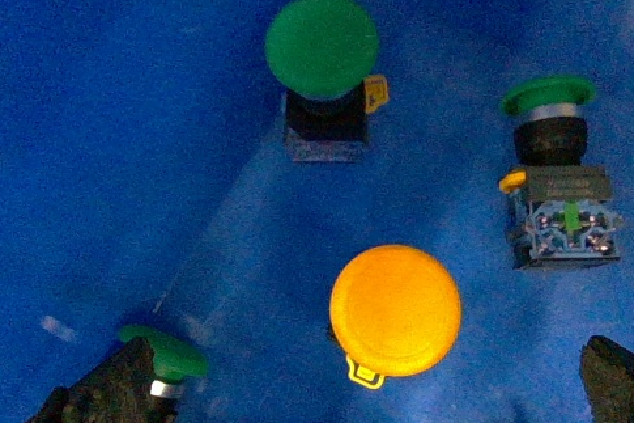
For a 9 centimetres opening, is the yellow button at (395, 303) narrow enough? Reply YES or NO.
YES

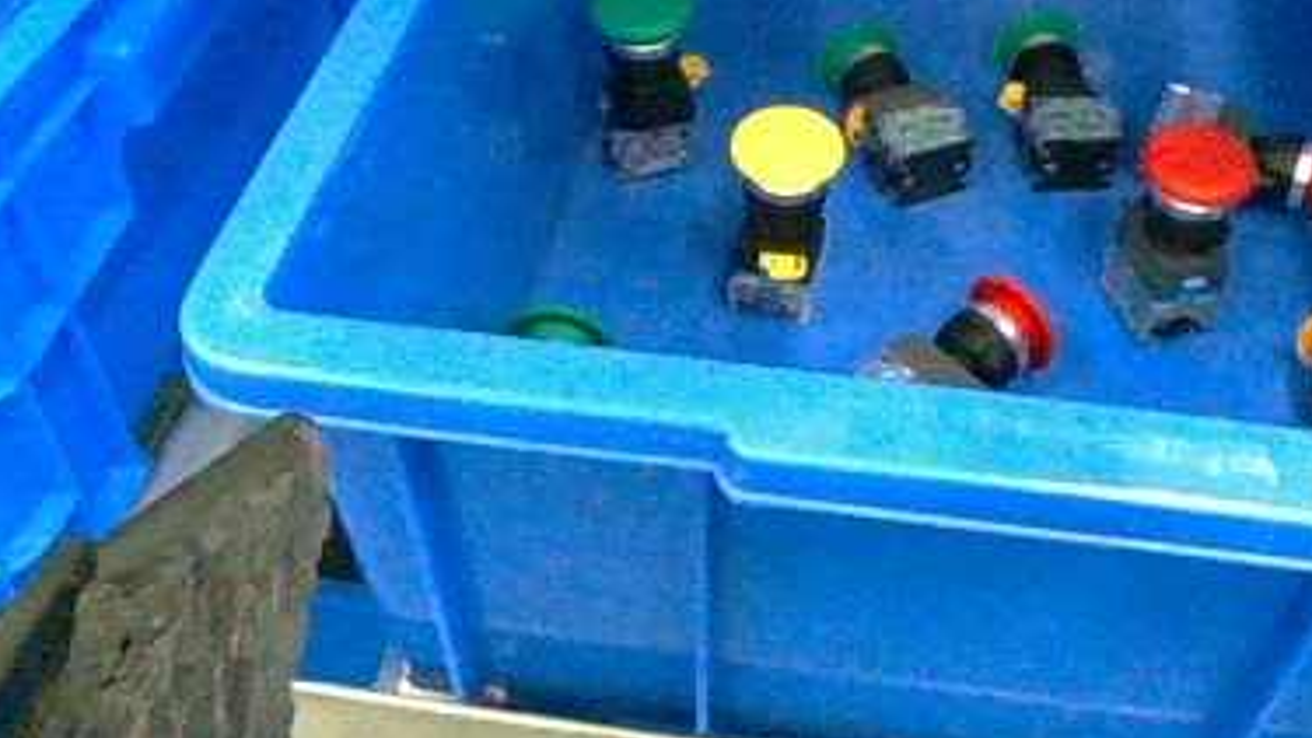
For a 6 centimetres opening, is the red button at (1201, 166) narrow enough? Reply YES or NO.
YES

